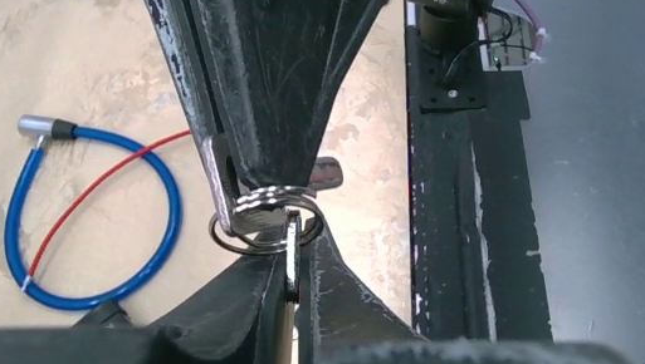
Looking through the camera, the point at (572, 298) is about 462 millimetres away.
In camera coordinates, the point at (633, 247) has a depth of 476 millimetres.
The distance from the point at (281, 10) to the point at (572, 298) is 440 millimetres.
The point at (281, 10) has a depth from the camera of 104 millimetres.
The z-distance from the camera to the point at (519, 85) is 573 millimetres.
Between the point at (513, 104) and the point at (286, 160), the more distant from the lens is the point at (513, 104).
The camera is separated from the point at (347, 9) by 121 millimetres.
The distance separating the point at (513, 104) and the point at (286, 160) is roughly 513 millimetres.
